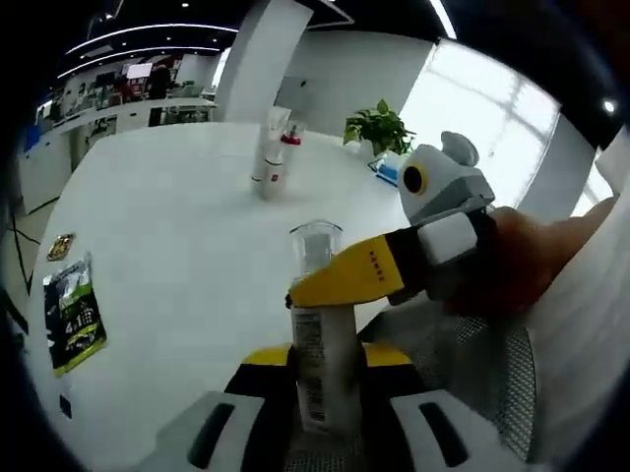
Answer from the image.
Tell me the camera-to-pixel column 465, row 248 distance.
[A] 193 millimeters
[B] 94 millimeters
[B] 94 millimeters
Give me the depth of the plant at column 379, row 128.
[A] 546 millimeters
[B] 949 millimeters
[B] 949 millimeters
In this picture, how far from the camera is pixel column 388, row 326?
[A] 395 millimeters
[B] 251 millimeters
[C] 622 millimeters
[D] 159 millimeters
[B] 251 millimeters
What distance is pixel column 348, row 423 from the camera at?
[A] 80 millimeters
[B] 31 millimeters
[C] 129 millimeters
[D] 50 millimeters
[A] 80 millimeters
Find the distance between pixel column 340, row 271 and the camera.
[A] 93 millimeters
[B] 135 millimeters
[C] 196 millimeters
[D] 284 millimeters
[A] 93 millimeters
